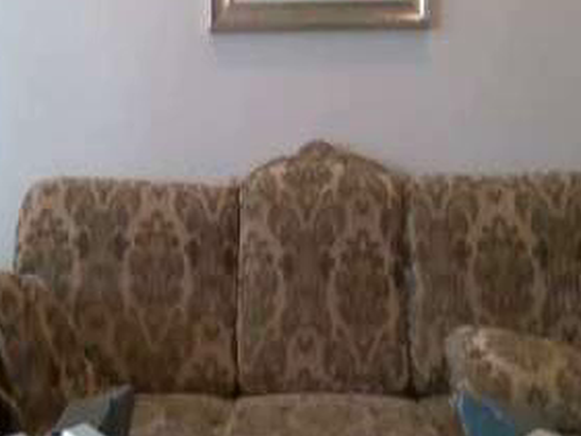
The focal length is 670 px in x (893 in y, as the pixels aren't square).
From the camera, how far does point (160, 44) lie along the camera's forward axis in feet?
8.012

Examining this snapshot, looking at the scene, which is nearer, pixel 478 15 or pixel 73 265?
pixel 73 265

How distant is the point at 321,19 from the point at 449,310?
0.913 meters

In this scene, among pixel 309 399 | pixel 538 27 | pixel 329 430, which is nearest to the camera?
pixel 329 430

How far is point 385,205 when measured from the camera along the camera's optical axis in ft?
7.120

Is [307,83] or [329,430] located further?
[307,83]

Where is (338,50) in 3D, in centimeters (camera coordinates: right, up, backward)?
(17.1, 45.9, -244.5)

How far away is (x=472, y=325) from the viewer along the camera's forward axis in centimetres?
206.7

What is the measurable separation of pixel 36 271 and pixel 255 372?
0.748 m

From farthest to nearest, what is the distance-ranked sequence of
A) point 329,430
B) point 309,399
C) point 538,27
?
point 538,27
point 309,399
point 329,430

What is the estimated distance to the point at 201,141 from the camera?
2.447 m

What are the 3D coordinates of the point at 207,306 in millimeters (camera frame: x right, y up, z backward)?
(-263, -209, -2117)

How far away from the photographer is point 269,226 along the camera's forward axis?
2.160 metres

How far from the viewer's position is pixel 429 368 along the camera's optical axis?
6.784ft

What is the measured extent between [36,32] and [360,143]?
1.244m

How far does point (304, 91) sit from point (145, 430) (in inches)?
44.92

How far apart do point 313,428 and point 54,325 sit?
2.384ft

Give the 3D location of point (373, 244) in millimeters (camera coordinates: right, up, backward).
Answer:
(259, -62, -2141)

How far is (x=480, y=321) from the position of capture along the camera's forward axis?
2.074m

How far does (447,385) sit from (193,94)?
116.5 cm

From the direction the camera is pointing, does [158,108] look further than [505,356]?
Yes

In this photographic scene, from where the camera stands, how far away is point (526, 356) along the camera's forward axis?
1774mm

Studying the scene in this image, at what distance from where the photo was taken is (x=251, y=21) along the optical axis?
243.8 cm
